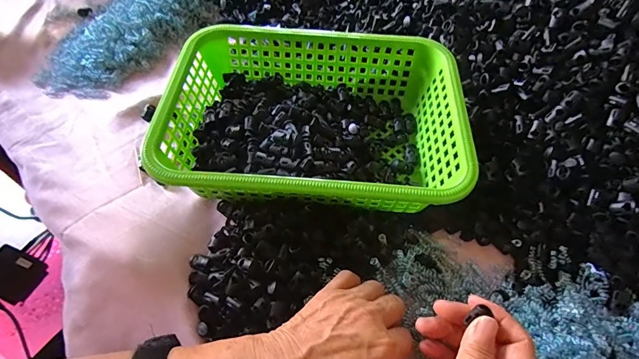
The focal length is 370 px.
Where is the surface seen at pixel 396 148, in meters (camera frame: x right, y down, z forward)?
(0.090, -0.036, 0.436)

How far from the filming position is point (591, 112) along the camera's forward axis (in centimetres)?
36.4

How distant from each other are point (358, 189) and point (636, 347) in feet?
0.894

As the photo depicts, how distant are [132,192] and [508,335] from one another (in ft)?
1.209

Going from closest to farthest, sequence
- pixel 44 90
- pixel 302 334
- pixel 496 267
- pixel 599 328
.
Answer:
pixel 302 334 < pixel 599 328 < pixel 496 267 < pixel 44 90

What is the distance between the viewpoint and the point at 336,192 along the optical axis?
31.7 centimetres

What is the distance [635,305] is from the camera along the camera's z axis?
32.7 centimetres

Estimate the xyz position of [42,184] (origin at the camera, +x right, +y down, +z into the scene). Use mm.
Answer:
(-297, 5, 399)

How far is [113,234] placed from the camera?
0.351 m

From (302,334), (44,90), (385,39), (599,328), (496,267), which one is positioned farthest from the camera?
(44,90)

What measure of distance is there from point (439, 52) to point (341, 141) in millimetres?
152

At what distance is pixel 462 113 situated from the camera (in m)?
0.367

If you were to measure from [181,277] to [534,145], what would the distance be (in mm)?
366

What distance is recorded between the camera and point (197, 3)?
0.562m

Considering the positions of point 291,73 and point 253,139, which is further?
point 291,73

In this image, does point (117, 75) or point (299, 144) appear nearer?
point (299, 144)

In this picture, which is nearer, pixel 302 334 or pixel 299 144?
pixel 302 334

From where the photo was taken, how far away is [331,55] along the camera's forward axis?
1.448ft

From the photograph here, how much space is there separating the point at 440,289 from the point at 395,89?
0.247 m

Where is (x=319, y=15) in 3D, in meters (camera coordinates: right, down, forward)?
(0.000, -0.239, 0.543)

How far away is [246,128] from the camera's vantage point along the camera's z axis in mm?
389

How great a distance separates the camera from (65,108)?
0.466 meters

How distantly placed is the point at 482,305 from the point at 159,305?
0.264m
